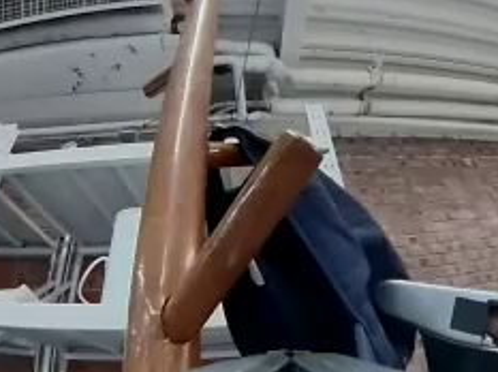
**Can you estimate how wide the slanted peg actually is in millimetres? Tell me briefly.**
About 18 millimeters across.

**Give the depth of the slanted peg relative to the camera. (Unit: millimetres) Tell me briefly.**
I'd estimate 108 millimeters.

